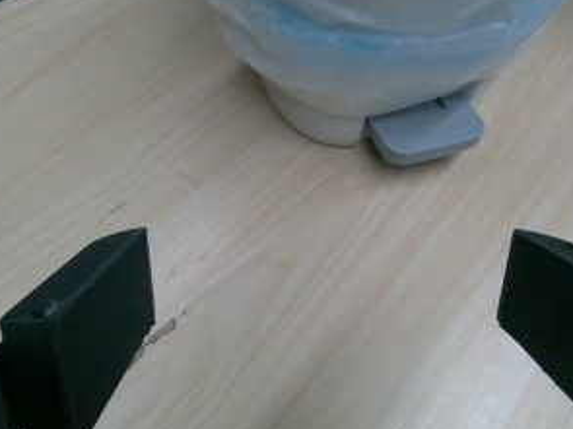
Q: How far away does pixel (125,164) sit from the point where this was shot in cm? Round it.
A: Around 28cm
Q: For my depth test, please say which of pixel (63,334) and pixel (420,288) is the farther object.
A: Pixel (420,288)
Q: Where along the depth axis is pixel (309,32), counting from the camera in cm? Round it.
A: Around 21cm
Q: Does pixel (500,14) fall at a range of less than 39cm from the camera?
A: Yes
Q: How far is pixel (113,377) from where the picture was taken in cm? Round it.
A: Around 8cm
Q: What's the depth of pixel (20,367) in this frame in cm? Round it.
A: Around 6cm
Q: distance pixel (20,367) and pixel (125,164)
(Unit: cm) Round it.
A: Around 23cm
